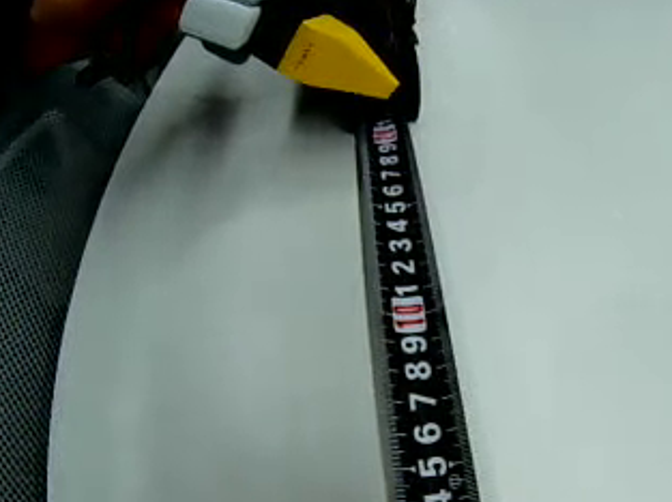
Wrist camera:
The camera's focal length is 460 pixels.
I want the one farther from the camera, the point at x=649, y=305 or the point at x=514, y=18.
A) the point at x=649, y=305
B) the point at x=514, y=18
B
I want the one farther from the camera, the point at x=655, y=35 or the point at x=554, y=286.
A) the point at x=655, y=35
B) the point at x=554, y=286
A
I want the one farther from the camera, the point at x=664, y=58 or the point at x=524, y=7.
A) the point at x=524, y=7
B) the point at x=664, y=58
A
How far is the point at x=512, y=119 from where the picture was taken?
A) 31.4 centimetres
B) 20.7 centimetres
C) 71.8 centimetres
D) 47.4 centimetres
B
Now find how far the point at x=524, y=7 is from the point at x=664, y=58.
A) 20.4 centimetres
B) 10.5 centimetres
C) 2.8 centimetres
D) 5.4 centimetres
B
